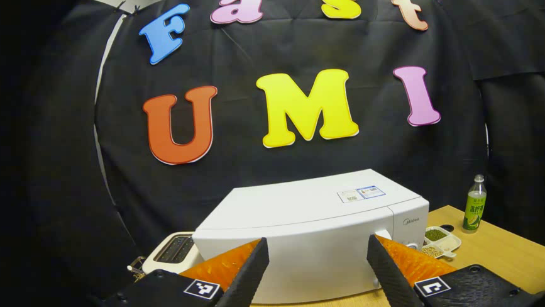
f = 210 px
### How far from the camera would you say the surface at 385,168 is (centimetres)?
67.4

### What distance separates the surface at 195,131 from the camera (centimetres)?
69.1

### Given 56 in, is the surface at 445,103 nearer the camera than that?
yep

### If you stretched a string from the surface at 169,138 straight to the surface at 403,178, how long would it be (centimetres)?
91.6

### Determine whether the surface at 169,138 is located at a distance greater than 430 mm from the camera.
yep

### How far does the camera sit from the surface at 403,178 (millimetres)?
664

